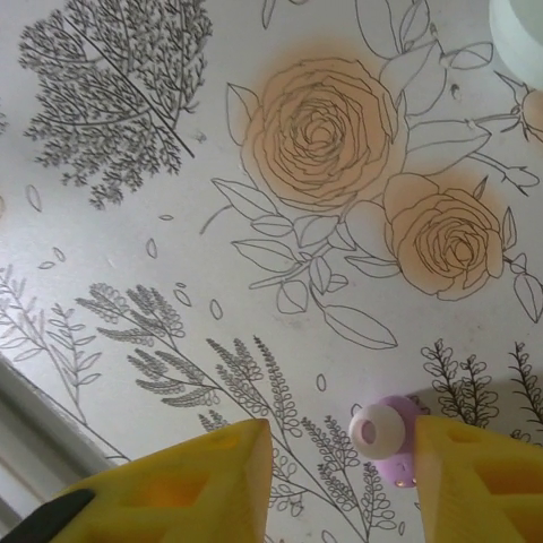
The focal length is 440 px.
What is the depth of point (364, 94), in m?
0.108
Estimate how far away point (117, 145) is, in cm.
12.1
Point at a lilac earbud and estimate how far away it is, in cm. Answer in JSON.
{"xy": [381, 432], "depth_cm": 9.9}
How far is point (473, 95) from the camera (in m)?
0.104
